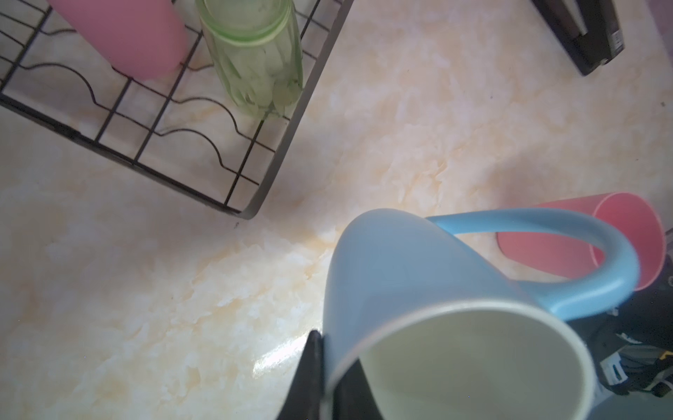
Pixel <272, 112> is at a depth of 23.0 centimetres.
Between pixel <531, 106> and pixel <535, 51>, the distance is 7.4 centimetres.
Between pixel <161, 25> and pixel <535, 51>, the one that lies farther from the camera is pixel <535, 51>.
